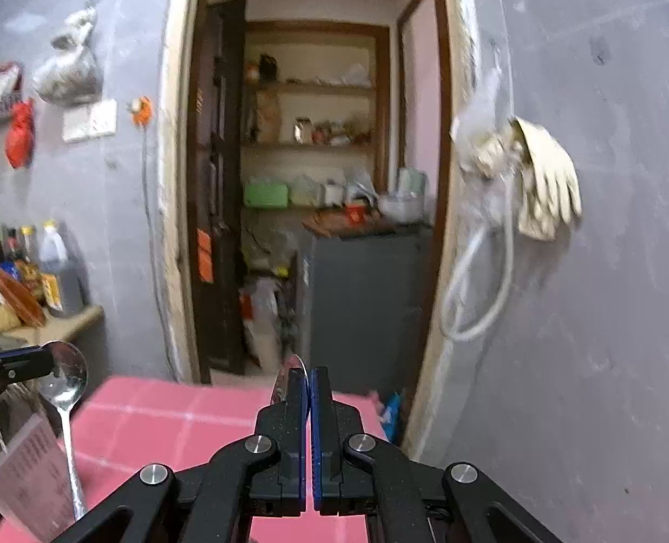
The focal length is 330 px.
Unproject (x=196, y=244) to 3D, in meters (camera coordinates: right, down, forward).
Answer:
(-0.377, -0.079, 0.862)

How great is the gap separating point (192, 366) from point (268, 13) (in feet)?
6.581

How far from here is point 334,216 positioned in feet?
4.425

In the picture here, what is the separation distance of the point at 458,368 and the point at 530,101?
0.734 meters

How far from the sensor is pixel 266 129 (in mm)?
1855

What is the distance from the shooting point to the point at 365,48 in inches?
70.99

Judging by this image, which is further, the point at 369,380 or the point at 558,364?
the point at 369,380

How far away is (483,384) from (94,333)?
1.117 metres

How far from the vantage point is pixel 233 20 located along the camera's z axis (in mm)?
1234

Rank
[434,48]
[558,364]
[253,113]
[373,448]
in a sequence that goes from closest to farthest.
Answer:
1. [373,448]
2. [558,364]
3. [434,48]
4. [253,113]

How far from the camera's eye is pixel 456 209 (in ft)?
2.583

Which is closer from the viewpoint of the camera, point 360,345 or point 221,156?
point 360,345

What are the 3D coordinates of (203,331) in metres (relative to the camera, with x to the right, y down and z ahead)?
(-0.394, 0.179, 0.944)

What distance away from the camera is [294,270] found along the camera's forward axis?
5.776 ft

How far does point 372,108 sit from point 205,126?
103.5 cm

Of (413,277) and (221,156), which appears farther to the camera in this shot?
(221,156)

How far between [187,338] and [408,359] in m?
0.878

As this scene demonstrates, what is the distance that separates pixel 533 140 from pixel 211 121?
135.9cm

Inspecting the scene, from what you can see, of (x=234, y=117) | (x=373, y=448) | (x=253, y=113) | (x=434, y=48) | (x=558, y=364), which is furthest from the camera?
(x=253, y=113)

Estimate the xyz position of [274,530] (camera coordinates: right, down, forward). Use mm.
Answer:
(-55, 269, 265)

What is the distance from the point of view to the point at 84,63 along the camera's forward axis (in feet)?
1.659

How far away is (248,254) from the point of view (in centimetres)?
206.5

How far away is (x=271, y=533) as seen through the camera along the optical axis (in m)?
0.261
